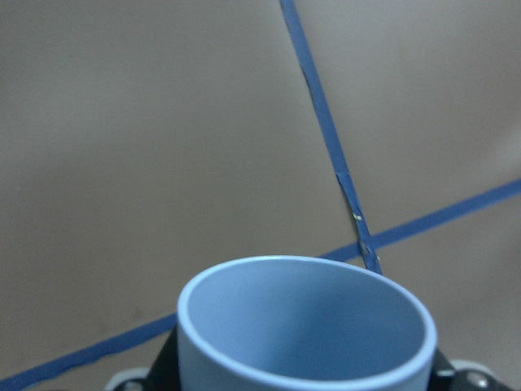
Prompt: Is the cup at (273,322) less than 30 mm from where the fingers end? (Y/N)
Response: Y.

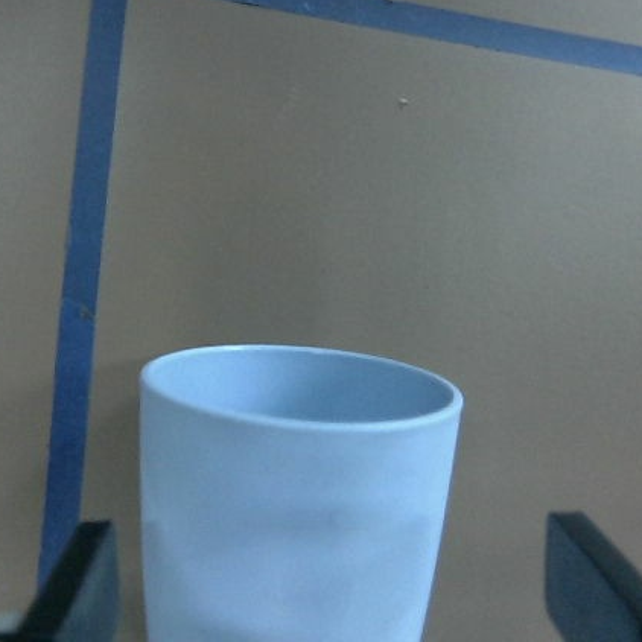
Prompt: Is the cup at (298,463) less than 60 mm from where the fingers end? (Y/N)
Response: Y.

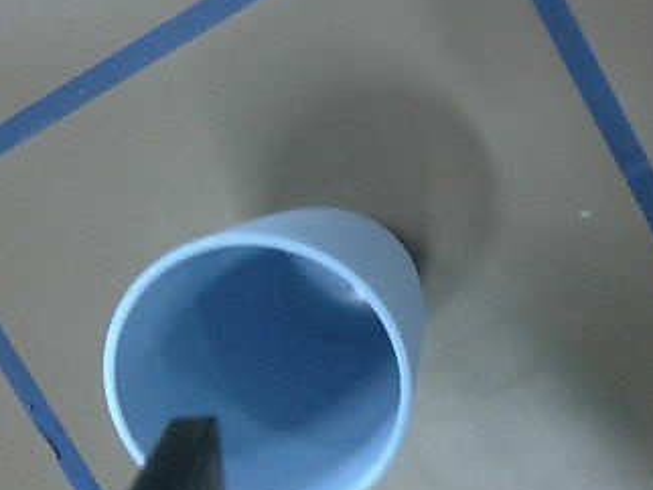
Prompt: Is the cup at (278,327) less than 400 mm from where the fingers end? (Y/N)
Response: Y.

